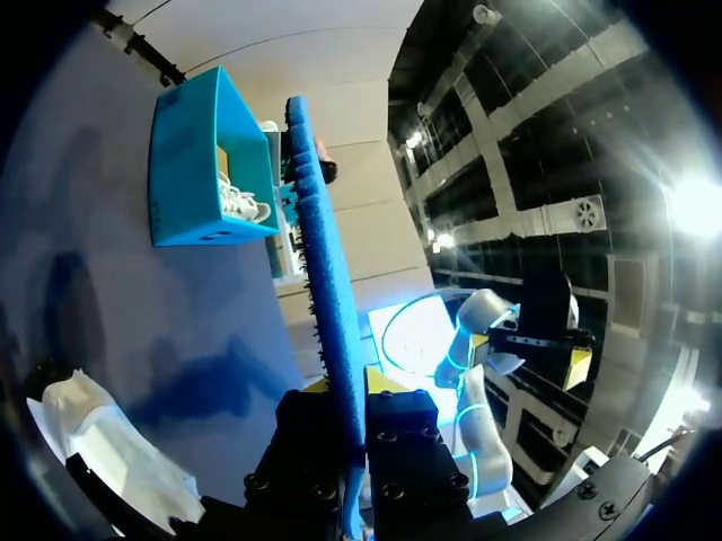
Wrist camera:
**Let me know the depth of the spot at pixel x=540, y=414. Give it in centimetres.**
345.4 centimetres

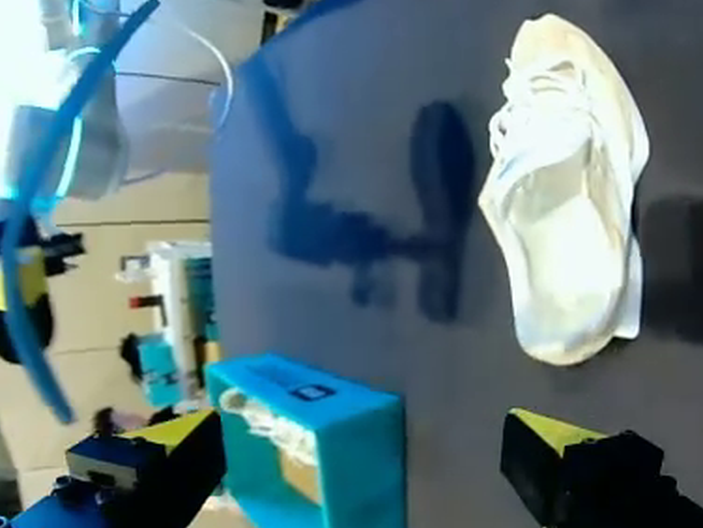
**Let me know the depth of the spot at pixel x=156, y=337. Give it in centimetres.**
178.6 centimetres

